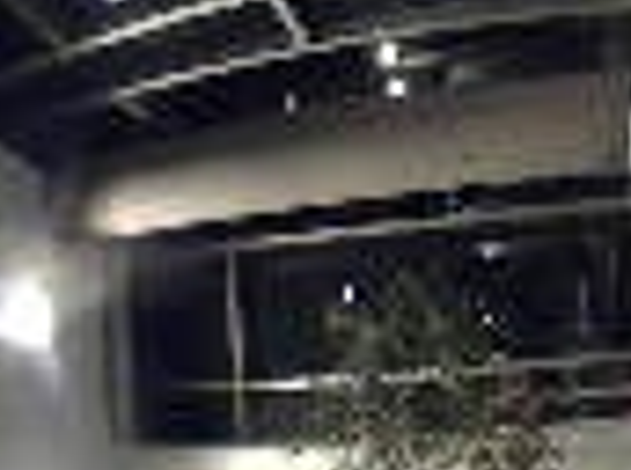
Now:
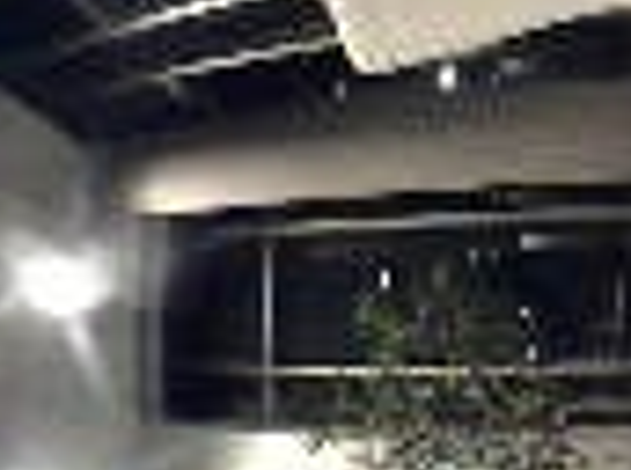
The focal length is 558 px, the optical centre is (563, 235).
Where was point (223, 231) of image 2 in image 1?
[184, 249]
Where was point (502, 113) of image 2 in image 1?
[454, 118]
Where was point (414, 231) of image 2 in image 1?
[376, 238]
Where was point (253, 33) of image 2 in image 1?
[206, 47]
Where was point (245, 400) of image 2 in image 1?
[219, 417]
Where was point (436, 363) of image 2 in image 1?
[407, 368]
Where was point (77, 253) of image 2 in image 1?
[42, 279]
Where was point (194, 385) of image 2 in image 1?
[166, 406]
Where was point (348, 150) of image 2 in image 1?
[303, 161]
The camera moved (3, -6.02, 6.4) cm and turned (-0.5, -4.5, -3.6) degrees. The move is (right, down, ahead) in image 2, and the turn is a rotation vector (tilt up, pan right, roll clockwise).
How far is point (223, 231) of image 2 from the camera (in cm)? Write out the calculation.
Same point in image 1: (184, 249)
Lens distortion: too large to triangulate
Depth ≈ 406.1 cm
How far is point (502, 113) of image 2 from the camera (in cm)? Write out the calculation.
Same point in image 1: (454, 118)
Lens distortion: small
With the camera's turn undone = (454, 118) rotated by (0.5, 4.5, 3.6) degrees = (506, 109)
Parallax in x = 506 − 502 = 4 px, too small to triangulate
Depth ≈ 285.6 cm
